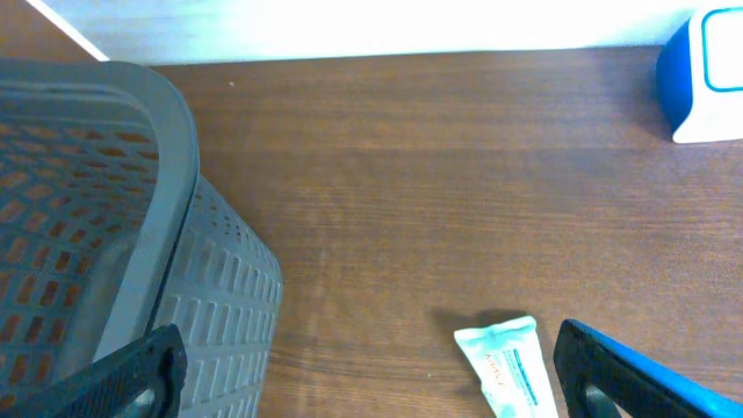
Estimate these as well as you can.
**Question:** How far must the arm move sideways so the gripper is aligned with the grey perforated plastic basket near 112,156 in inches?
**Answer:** 7.8 inches left

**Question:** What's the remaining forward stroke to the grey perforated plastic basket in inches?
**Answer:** 8.0 inches

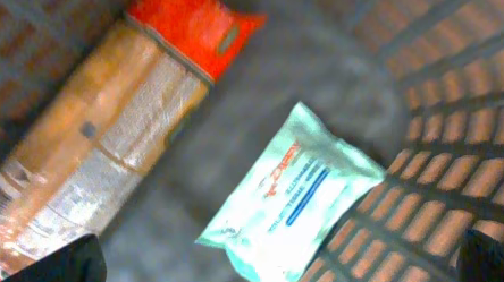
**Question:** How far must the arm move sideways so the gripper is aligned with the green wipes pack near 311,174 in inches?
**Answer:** 0.8 inches right

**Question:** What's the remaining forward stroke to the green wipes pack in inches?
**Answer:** 6.1 inches

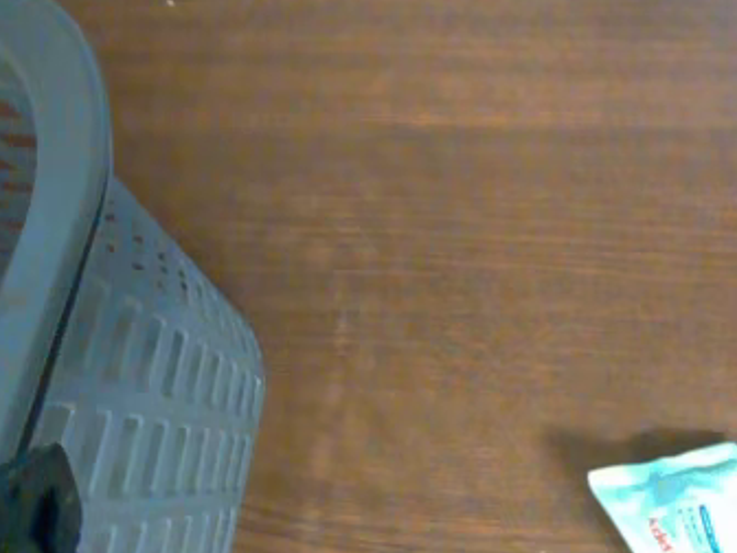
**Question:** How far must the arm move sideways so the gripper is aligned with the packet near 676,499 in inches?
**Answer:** 4.9 inches right

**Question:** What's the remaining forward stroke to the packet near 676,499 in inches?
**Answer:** 7.6 inches

